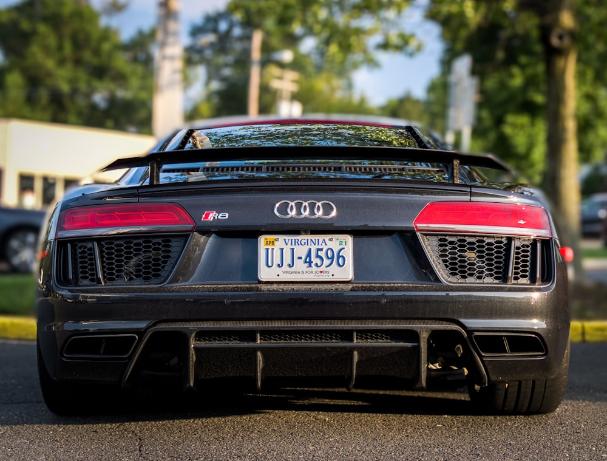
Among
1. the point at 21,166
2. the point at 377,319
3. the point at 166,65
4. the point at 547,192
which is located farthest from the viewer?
the point at 21,166

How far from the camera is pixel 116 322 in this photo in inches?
136

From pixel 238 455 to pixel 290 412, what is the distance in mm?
769

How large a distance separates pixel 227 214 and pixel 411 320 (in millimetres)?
798

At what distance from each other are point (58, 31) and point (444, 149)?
61561mm

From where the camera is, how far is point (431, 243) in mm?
3512

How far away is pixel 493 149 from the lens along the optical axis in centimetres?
3238

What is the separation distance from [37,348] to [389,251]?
4.92ft

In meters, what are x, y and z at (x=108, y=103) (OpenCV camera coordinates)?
(-13.69, -8.90, 64.38)

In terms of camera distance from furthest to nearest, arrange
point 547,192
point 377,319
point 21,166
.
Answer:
point 21,166
point 547,192
point 377,319

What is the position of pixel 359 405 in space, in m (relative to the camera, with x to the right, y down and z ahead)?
(0.26, 0.81, 4.25)

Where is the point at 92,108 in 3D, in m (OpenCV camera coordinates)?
(-14.65, -8.47, 63.72)

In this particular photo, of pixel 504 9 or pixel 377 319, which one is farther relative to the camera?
pixel 504 9

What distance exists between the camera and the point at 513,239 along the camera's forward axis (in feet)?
11.7

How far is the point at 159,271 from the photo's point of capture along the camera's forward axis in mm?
3512

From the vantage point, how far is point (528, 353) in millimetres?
3559

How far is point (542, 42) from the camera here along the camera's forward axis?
11.7 meters

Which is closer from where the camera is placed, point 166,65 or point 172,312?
point 172,312

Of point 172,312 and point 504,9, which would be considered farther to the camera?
point 504,9

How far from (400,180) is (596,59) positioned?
68.4 ft

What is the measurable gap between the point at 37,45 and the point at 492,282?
61.5 m

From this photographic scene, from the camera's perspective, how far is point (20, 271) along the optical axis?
14.9 m

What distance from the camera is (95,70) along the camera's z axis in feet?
207
